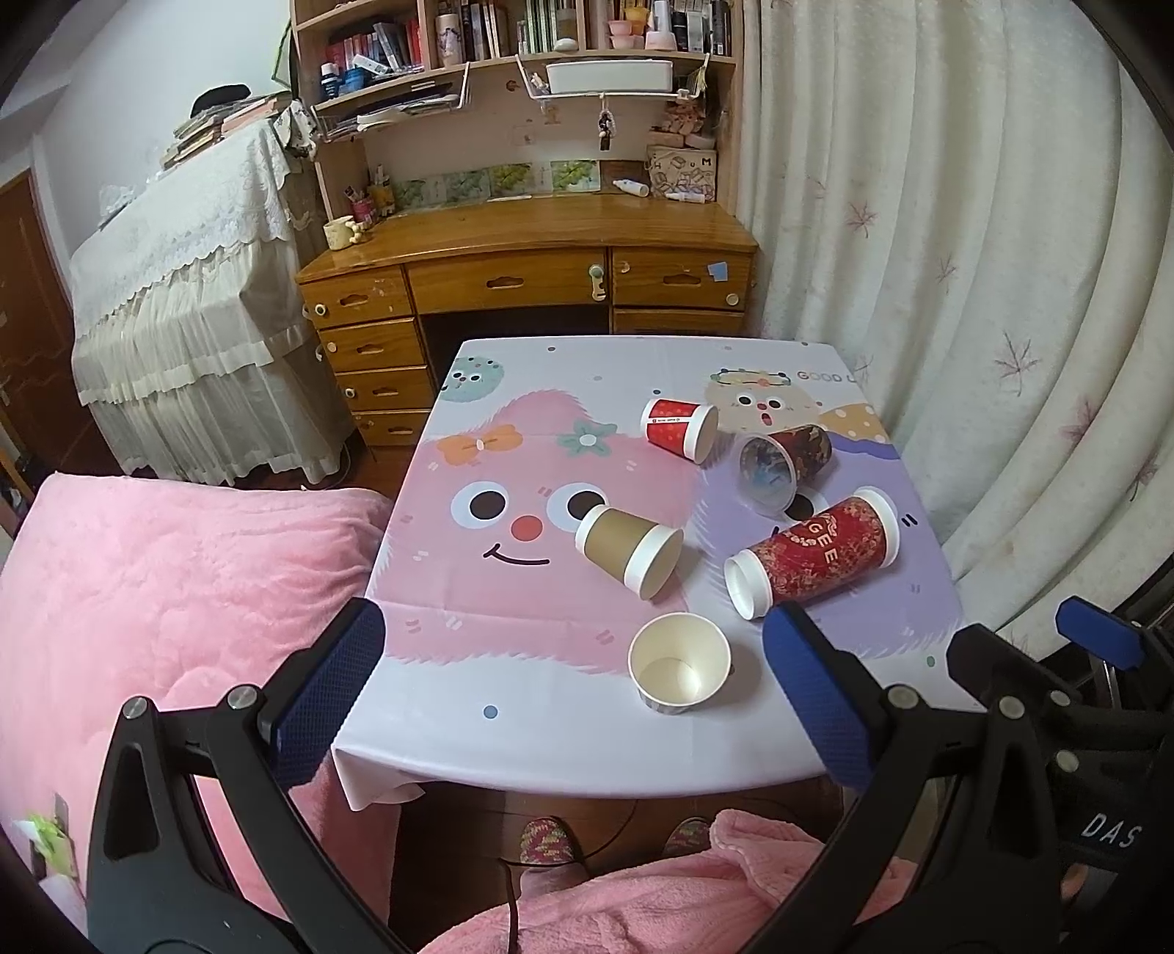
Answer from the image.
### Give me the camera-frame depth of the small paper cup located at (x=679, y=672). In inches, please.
15 in from the camera.

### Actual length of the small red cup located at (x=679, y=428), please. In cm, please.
It comes to about 9 cm.

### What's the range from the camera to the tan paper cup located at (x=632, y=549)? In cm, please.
The depth is 40 cm.

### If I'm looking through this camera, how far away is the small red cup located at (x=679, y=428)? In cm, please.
51 cm.

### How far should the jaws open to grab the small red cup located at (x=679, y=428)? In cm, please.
I'd put it at 6 cm.

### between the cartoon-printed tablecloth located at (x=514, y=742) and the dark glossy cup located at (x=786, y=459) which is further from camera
The dark glossy cup is the more distant one.

